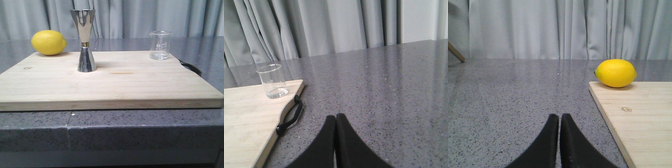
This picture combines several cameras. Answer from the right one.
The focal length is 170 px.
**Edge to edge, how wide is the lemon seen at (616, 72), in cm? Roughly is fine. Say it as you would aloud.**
Six centimetres.

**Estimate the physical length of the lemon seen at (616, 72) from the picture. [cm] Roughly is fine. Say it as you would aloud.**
Nine centimetres.

